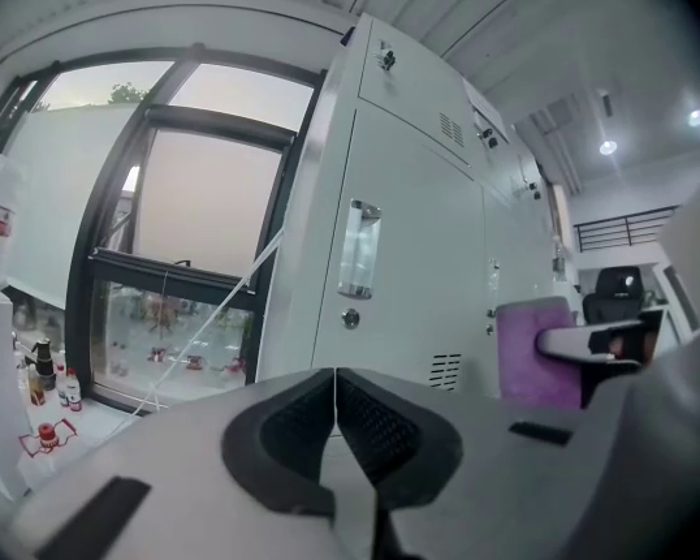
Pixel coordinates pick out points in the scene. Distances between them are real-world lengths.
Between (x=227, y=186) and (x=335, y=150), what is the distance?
0.96m

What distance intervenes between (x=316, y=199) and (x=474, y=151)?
39.8 centimetres

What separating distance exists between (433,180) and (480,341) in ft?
0.93

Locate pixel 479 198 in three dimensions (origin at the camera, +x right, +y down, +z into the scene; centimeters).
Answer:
(25.4, -15.4, 33.1)

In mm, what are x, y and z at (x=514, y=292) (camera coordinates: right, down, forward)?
(377, 32, 384)

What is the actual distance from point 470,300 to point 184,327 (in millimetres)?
1284

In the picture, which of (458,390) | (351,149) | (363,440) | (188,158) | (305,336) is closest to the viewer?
(363,440)

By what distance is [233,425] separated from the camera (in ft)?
0.15

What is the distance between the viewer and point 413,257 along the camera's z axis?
243mm

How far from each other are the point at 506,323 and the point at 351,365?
0.17m

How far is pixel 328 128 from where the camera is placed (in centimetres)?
20.0

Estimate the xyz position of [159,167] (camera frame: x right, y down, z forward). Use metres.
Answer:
(-1.006, -0.597, 0.671)

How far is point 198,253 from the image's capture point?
2.753ft

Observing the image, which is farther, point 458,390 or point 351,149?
point 458,390

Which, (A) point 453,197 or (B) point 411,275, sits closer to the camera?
(B) point 411,275

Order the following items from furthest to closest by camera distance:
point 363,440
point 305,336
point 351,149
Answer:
point 351,149, point 305,336, point 363,440

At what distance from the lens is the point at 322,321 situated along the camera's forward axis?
189 mm

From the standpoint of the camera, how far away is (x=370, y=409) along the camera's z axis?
7.9cm

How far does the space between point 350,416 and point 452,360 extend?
24.4cm

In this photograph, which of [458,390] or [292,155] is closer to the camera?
[458,390]

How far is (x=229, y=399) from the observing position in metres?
0.06

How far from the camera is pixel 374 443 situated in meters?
0.07

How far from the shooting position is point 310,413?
0.08m
